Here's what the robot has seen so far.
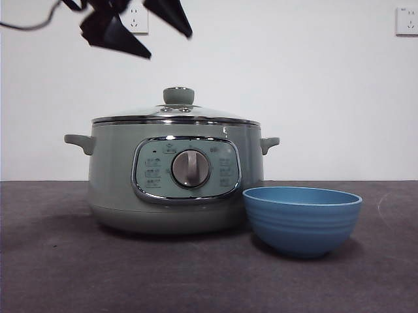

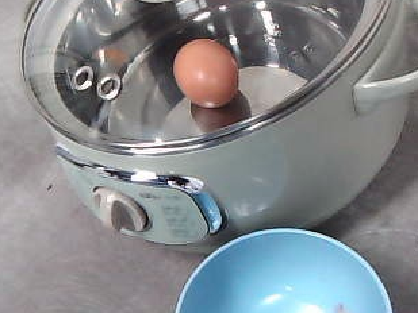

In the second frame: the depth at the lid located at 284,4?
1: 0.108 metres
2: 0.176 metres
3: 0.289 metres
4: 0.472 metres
4: 0.472 metres
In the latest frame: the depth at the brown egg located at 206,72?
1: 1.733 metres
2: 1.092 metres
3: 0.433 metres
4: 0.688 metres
3: 0.433 metres
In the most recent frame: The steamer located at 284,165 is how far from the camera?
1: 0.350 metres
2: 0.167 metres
1: 0.350 metres
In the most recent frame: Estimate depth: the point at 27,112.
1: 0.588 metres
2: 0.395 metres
1: 0.588 metres
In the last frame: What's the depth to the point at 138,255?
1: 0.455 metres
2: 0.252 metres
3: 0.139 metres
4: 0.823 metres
1: 0.455 metres
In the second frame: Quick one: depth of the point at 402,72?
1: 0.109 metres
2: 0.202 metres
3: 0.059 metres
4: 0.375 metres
4: 0.375 metres
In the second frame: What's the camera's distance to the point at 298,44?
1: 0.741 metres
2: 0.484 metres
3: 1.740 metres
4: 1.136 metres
2: 0.484 metres
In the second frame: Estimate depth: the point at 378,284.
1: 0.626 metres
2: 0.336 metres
2: 0.336 metres
